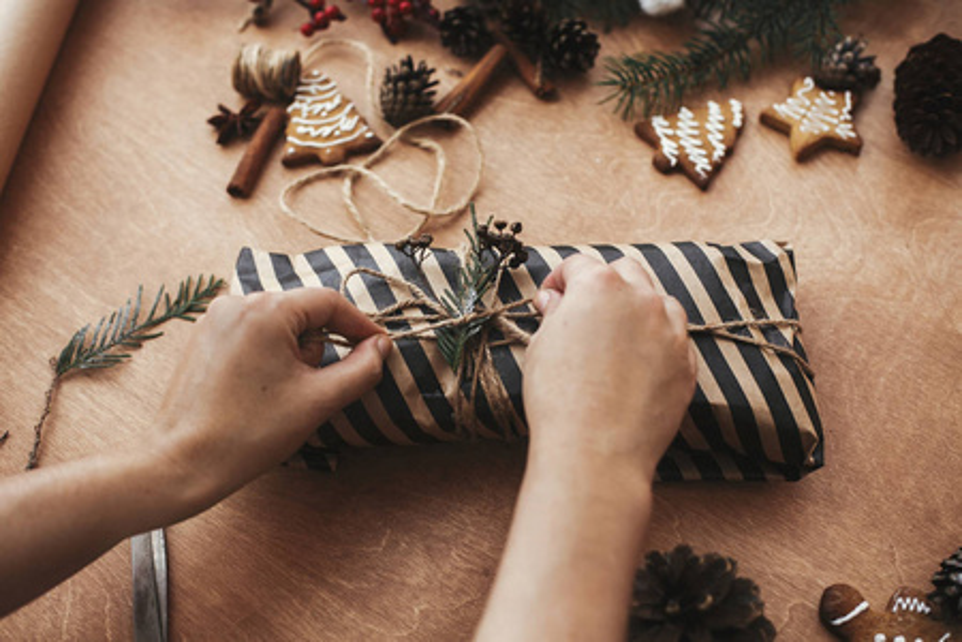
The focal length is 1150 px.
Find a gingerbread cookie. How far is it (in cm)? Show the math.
Pixel: (693, 140)
Endpoints: (653, 146), (740, 127)
Size in the image = sqrt((740 - 653)**2 + (146 - 127)**2) = 89 px
Real size ~ 5.6 cm
Distance from the camera = focal length * real size / size in the image = 1150 * 5.6 / 89 = 72.4 cm
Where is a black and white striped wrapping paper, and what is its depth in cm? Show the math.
Pixel: (700, 277)
Endpoints: (234, 289), (807, 375)
Size in the image = sqrt((807 - 234)**2 + (375 - 289)**2) = 579 px
Real size ~ 30.2 cm
Distance from the camera = focal length * real size / size in the image = 1150 * 30.2 / 579 = 60.0 cm
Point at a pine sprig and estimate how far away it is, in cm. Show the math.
Pixel: (122, 337)
Endpoints: (26, 467), (214, 277)
Size in the image = sqrt((214 - 26)**2 + (467 - 277)**2) = 267 px
Real size ~ 15.4 cm
Distance from the camera = focal length * real size / size in the image = 1150 * 15.4 / 267 = 66.3 cm
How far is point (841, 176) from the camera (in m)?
0.714
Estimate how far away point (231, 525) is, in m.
0.618
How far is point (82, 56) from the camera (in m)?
0.777
